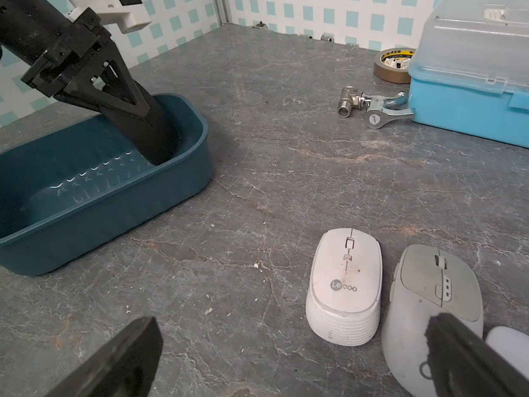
the glossy white mouse @ (346, 268) aperture needed = 56 millimeters
the glossy white mouse @ (346, 268)/the dark teal storage box @ (72, 188) farther from lens = the dark teal storage box
the glossy white mouse @ (346, 268) actual length = 96 millimeters
